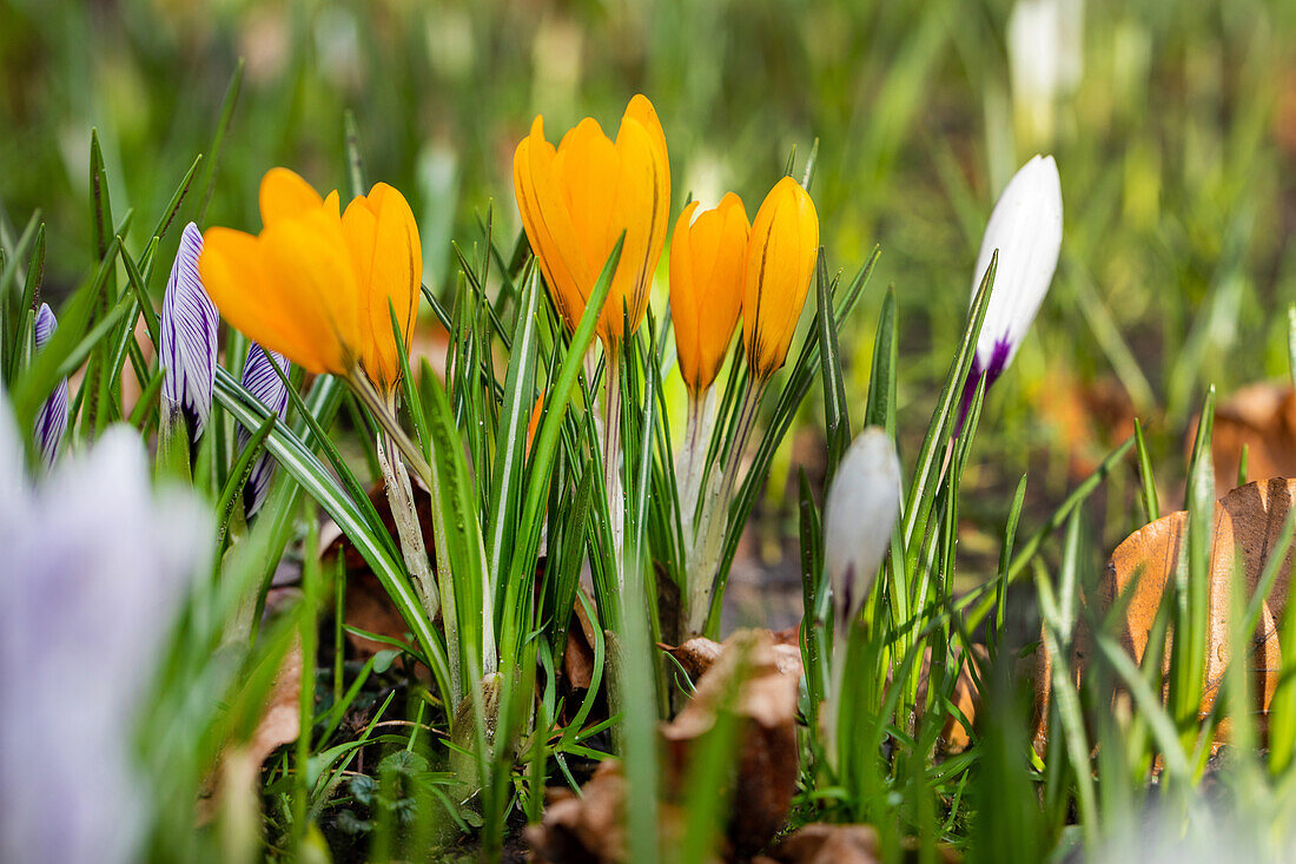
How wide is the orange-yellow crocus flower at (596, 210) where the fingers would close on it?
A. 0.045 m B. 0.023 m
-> B
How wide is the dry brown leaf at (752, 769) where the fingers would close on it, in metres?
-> 0.031 m.
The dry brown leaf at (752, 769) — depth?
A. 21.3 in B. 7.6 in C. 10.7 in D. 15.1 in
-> B
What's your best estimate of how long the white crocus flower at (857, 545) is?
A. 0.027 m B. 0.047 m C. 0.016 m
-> B
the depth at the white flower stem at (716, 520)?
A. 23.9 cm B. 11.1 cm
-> A
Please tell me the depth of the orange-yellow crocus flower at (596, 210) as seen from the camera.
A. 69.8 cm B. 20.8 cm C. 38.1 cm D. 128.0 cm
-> B
